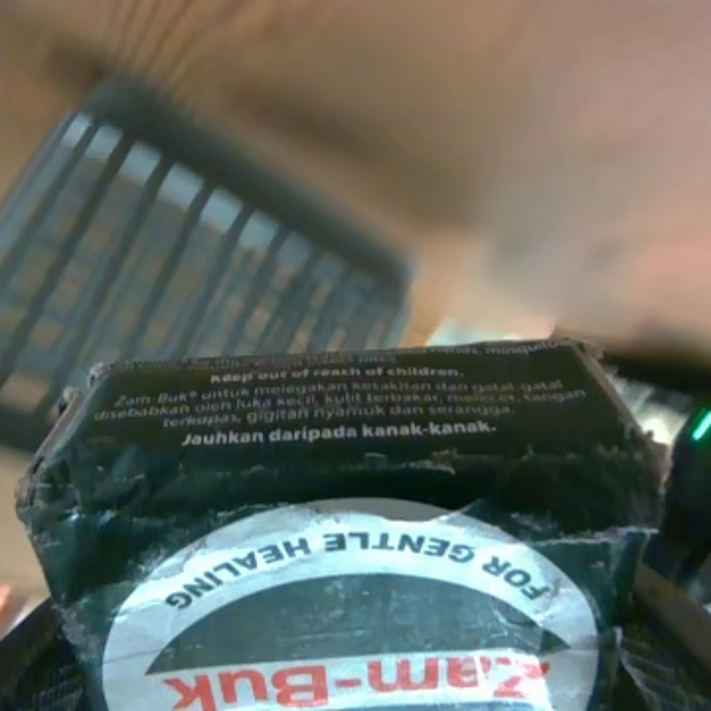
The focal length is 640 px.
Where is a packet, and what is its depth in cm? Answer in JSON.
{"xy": [340, 526], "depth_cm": 6.7}
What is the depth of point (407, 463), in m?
0.066
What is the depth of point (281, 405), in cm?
7.4
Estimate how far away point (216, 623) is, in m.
0.069
